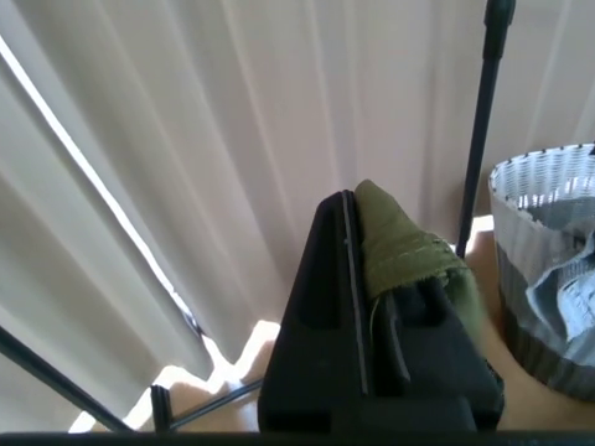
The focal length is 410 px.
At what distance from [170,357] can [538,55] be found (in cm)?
110.4

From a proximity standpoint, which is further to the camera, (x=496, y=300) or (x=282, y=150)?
(x=496, y=300)

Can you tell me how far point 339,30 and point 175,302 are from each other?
0.626m

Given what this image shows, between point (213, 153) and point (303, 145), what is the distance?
0.569 ft

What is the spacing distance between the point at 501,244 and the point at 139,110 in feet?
2.390

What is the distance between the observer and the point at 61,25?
516 millimetres

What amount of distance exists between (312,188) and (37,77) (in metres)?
0.499

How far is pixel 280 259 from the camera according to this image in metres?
0.940

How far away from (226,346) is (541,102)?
38.85 inches

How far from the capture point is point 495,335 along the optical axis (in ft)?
3.295

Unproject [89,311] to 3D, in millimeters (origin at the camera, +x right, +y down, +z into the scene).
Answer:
(-422, 180, 859)

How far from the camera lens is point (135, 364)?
1.013 meters

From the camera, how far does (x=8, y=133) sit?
56.2 cm

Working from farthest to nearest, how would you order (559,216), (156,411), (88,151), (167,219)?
(156,411) > (559,216) > (167,219) > (88,151)

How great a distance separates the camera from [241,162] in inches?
28.94

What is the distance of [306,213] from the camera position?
2.969 ft

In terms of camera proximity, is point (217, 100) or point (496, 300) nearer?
point (217, 100)

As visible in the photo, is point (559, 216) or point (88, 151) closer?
point (88, 151)

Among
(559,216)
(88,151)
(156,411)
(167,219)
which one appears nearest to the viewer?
(88,151)

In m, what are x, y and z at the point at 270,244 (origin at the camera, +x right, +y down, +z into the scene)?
(-0.057, 0.045, 0.889)

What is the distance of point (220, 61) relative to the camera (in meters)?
0.629

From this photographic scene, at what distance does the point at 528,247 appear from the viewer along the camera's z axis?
0.718 meters

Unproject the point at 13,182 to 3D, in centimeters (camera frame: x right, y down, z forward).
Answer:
(-43.3, -6.2, 65.0)
